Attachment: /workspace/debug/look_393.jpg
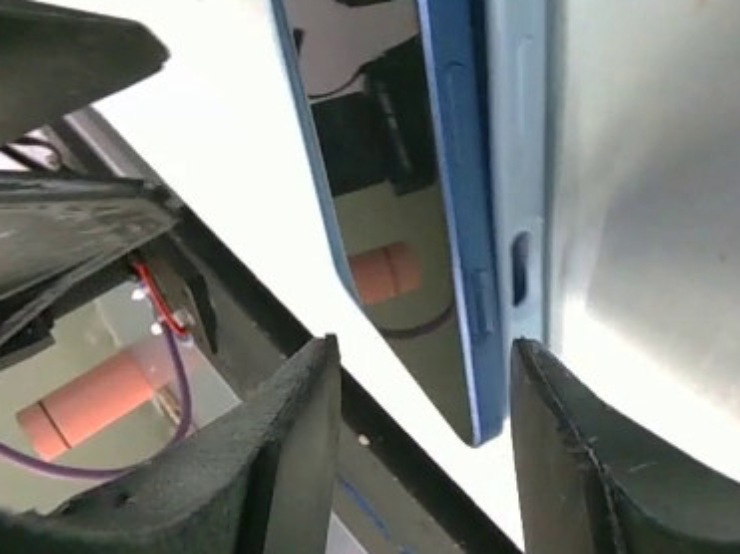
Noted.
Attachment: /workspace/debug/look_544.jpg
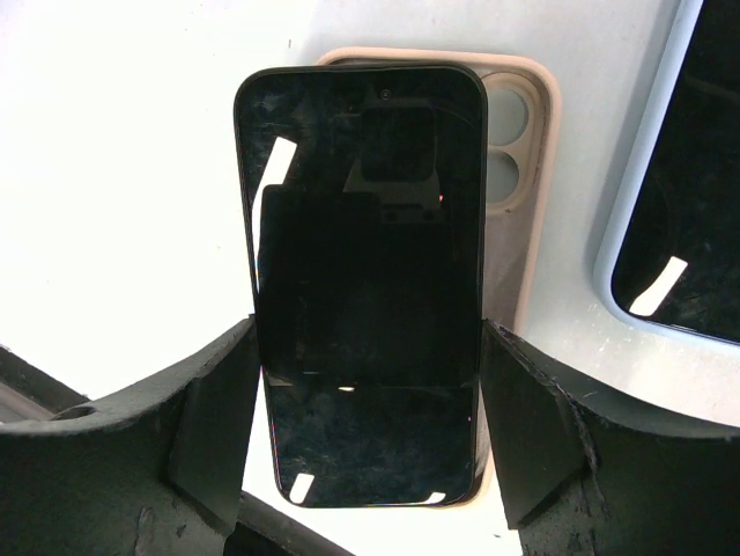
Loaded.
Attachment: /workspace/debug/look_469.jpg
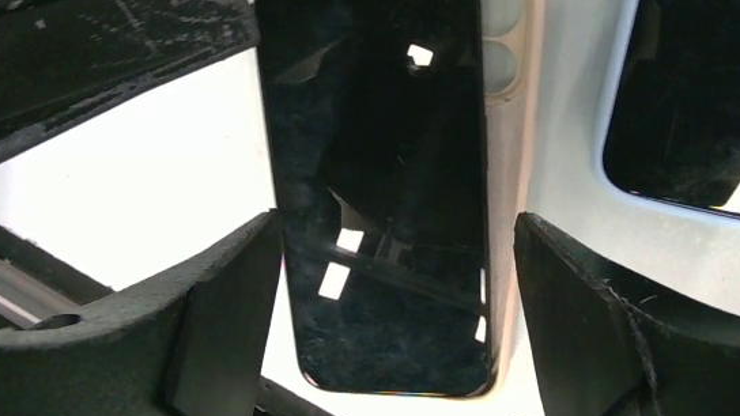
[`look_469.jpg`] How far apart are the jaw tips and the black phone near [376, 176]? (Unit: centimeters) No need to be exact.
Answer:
Around 3 cm to the black phone near [376, 176].
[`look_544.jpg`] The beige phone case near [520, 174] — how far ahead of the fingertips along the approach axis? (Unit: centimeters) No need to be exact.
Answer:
I'd say 3 cm.
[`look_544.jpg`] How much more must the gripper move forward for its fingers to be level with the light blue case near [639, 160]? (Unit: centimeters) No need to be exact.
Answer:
Approx. 2 cm.
